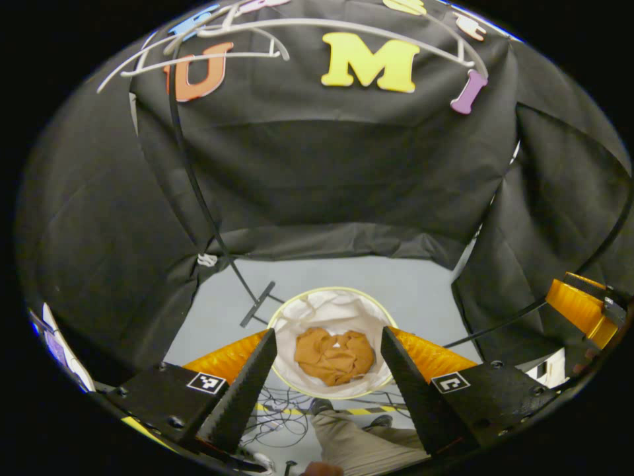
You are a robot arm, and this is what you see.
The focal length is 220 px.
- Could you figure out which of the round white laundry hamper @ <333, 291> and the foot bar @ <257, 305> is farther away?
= foot bar
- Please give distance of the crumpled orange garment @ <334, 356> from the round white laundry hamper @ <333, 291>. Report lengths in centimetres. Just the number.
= 28.6
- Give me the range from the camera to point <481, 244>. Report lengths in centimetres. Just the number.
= 81.7
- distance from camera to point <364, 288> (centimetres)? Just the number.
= 103.0
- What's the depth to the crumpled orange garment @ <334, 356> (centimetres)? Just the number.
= 62.0
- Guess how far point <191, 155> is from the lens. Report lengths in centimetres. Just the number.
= 67.6
